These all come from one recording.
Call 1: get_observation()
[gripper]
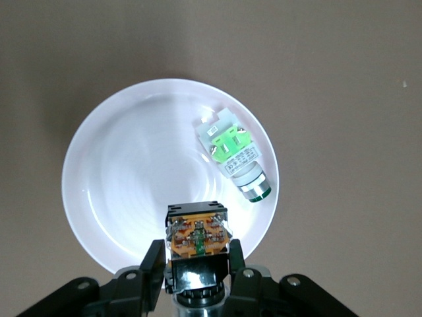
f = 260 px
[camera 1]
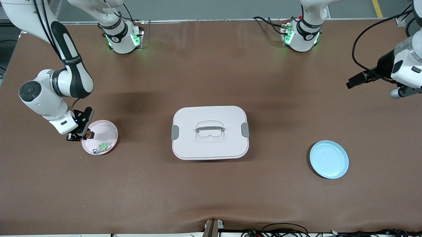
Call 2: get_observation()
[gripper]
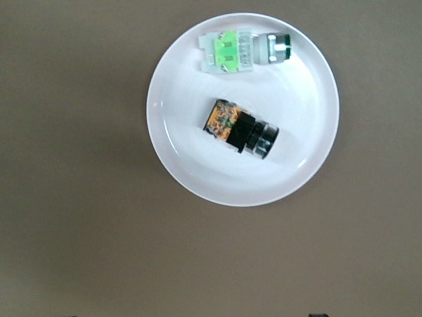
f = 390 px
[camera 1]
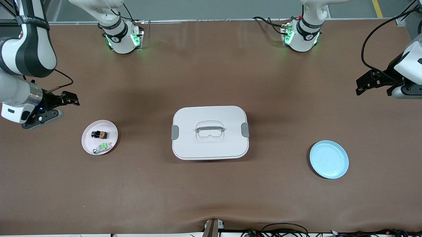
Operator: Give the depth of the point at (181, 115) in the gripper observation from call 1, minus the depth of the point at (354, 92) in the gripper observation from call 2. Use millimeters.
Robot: -151 mm.
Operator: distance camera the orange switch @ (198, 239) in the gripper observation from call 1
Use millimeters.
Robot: 137 mm.
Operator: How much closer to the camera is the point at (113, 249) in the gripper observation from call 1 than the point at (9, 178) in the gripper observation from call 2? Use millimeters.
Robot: 201 mm.
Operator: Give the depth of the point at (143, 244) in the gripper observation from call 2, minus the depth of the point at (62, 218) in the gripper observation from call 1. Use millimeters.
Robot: 206 mm.
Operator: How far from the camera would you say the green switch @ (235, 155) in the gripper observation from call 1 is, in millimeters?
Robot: 210 mm.
